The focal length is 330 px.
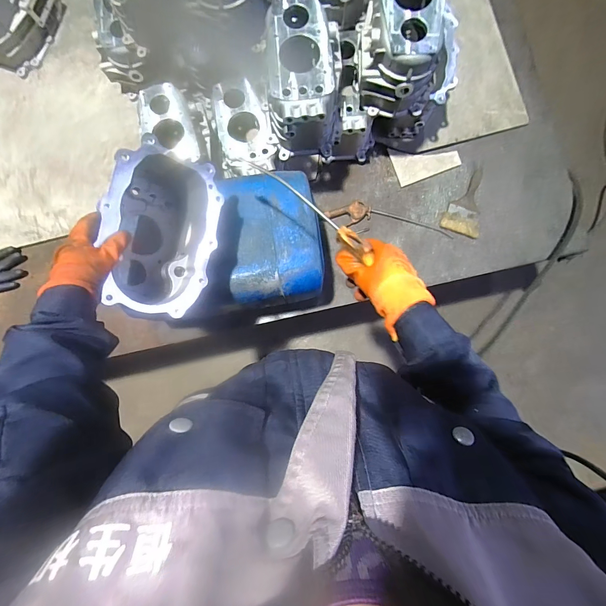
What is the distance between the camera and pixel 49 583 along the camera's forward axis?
133mm

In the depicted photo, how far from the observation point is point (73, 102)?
990 millimetres

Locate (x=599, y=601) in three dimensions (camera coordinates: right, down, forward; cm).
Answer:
(13.5, 13.6, 14.8)

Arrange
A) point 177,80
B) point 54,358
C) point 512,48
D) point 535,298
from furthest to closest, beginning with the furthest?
point 535,298 > point 512,48 > point 177,80 > point 54,358

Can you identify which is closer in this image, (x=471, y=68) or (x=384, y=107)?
(x=384, y=107)

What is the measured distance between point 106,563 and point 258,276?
581mm

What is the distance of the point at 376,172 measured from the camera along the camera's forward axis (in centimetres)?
98.4

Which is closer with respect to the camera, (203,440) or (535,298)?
(203,440)

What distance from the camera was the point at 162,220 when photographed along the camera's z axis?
69.3 centimetres

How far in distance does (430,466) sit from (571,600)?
0.076 meters

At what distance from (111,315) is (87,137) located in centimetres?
54.6

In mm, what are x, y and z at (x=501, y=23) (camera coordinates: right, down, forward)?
(643, -905, 1056)

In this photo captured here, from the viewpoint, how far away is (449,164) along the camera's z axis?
984 millimetres

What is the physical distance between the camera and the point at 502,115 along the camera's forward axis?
1.028 metres

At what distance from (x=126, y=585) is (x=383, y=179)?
102.8 centimetres

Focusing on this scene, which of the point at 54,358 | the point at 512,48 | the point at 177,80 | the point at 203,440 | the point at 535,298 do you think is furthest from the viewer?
the point at 535,298

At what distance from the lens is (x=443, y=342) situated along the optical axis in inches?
14.34

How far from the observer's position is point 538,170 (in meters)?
0.996

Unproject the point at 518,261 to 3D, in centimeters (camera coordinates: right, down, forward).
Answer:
(62.8, -12.0, 94.9)

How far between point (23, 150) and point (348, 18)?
1.004 m

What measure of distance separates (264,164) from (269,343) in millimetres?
718

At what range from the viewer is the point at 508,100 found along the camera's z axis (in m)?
1.034
